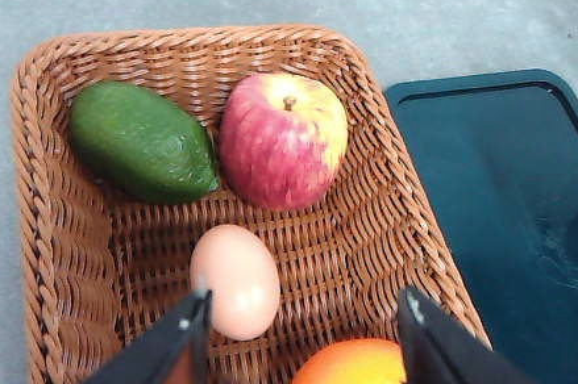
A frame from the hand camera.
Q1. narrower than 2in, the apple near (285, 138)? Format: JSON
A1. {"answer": false}

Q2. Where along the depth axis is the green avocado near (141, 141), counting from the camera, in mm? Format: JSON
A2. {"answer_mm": 303}

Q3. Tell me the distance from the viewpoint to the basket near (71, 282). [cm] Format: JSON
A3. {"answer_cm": 27}

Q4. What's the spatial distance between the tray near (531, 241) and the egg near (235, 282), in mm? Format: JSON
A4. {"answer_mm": 210}

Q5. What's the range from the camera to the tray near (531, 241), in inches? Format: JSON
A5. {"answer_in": 15}

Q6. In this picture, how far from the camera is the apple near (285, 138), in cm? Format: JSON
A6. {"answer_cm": 30}

